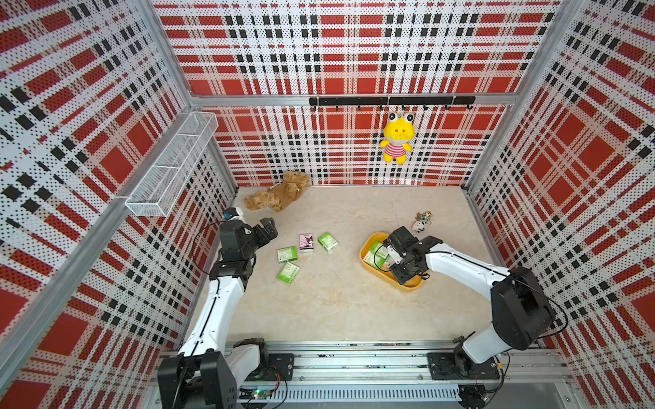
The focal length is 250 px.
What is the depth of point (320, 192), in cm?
123.6
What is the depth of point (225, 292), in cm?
52.0
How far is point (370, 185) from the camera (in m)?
1.292
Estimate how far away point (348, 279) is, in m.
0.945
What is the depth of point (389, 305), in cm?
87.5
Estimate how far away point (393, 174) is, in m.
1.255
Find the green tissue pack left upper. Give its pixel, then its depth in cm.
(288, 254), 97.3 cm
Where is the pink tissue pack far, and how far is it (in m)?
(306, 241), 1.013 m
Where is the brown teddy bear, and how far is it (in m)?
(293, 184), 1.069 m
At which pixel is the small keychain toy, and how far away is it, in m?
(418, 225), 1.069 m
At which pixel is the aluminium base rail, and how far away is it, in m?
(337, 374), 0.744 m
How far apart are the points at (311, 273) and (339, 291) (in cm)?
13.5
